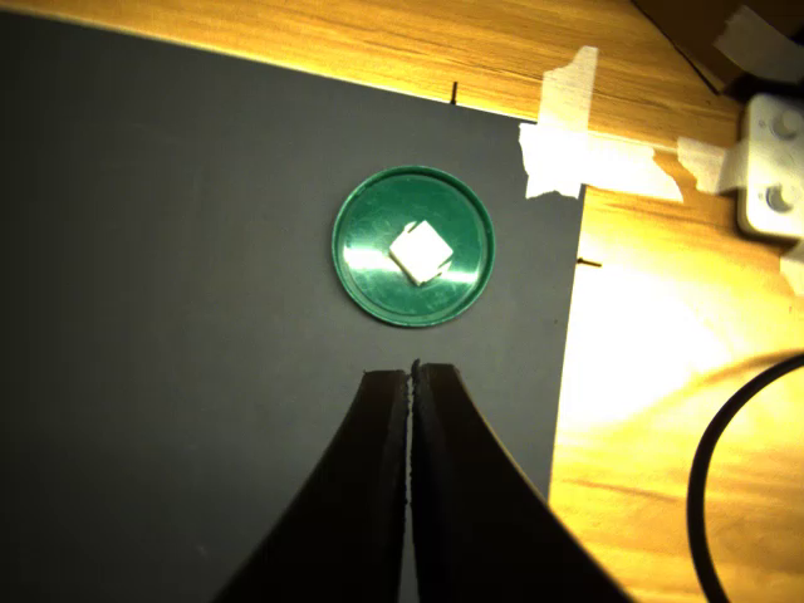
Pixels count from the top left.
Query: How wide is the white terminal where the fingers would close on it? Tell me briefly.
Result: Close to 0.8 in.
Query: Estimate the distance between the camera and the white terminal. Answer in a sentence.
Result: The white terminal sits about 12.3 in away.
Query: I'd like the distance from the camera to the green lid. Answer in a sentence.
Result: The green lid sits about 12.5 in away.
